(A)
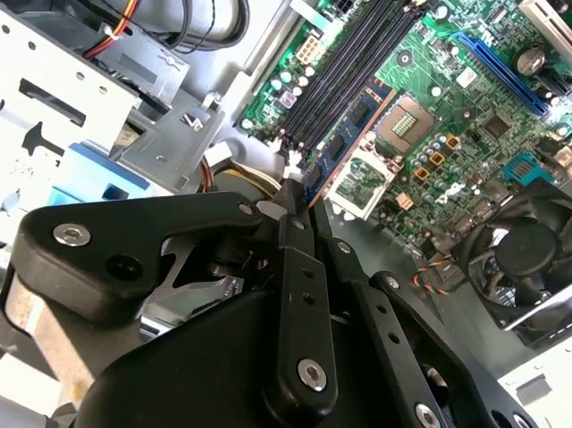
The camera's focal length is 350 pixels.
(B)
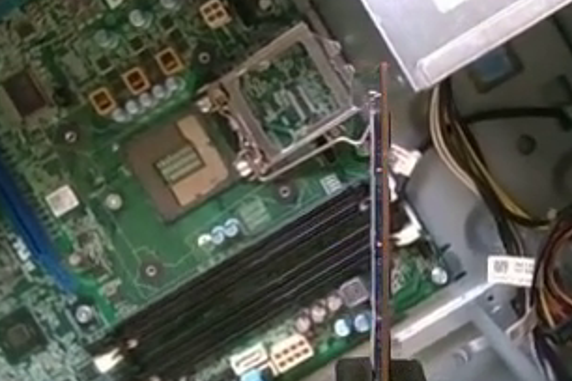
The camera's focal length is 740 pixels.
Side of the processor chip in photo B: left.
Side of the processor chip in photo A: right.
